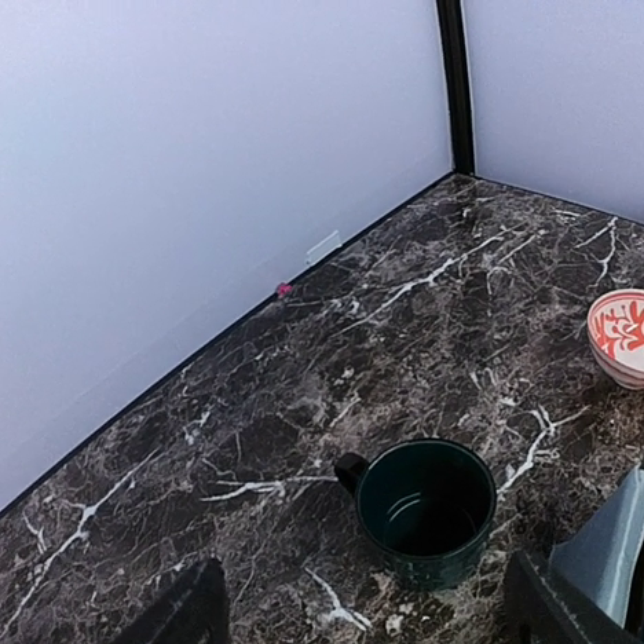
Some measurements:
If arms enter from the left and right edges of the photo and the nearer arm always does the grasp, should the left arm take the dark green cup?
Options: yes | no
Answer:
no
Would telling the robot to swing its gripper rightward in the camera frame send it toward it or away from it, with respect to the dark green cup?
Options: away from it | toward it
Answer:
toward it
